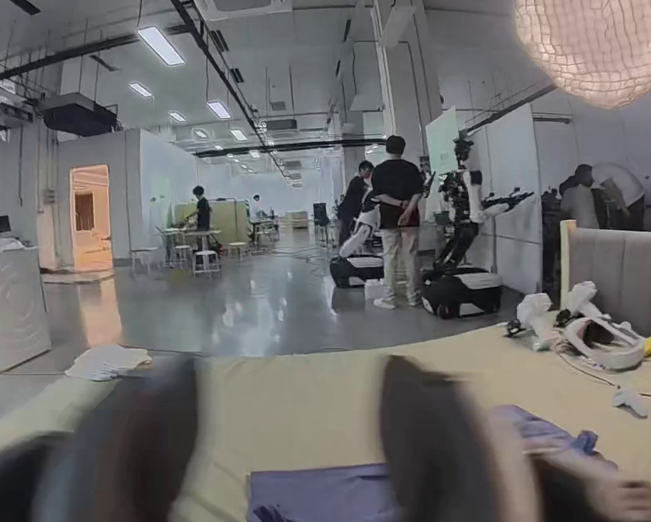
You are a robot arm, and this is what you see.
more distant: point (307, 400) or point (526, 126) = point (526, 126)
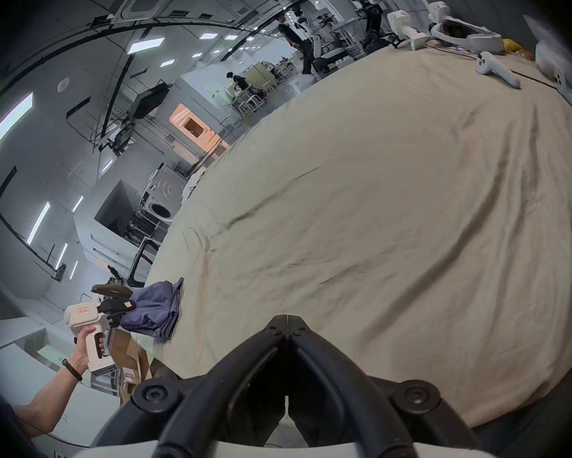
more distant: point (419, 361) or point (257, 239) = point (257, 239)
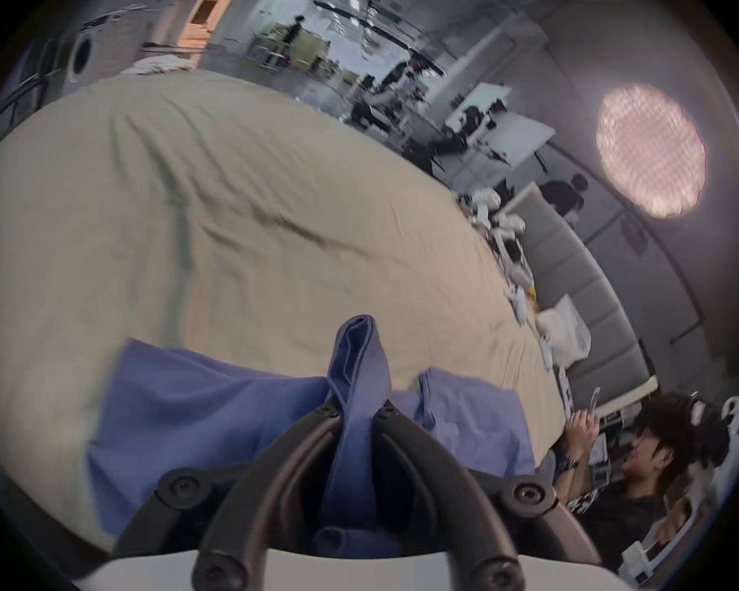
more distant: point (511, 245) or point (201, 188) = point (511, 245)
